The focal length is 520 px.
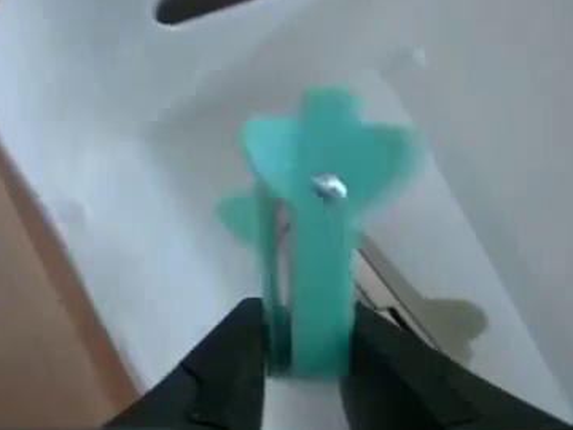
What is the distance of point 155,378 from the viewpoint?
0.486 feet

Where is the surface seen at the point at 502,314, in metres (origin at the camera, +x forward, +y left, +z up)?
(0.186, -0.077, -0.036)

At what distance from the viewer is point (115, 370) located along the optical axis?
0.147 meters

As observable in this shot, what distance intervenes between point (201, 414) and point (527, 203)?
14.2cm

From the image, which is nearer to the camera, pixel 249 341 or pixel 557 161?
pixel 249 341

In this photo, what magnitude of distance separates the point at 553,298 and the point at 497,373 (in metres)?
0.032

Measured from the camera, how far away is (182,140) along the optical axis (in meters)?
0.166

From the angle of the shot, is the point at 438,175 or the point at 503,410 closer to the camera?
the point at 503,410

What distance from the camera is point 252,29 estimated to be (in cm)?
14.3

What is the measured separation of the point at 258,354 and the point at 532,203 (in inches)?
4.74

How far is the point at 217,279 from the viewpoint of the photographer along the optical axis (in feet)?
0.526

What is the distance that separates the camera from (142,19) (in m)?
0.110

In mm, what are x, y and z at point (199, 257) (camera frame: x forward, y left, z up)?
(160, 27, -13)

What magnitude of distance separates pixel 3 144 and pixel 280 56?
108 mm

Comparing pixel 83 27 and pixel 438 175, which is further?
pixel 438 175

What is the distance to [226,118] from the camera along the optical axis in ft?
0.564

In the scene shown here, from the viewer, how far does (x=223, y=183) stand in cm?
16.7

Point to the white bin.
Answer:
[565, 182]
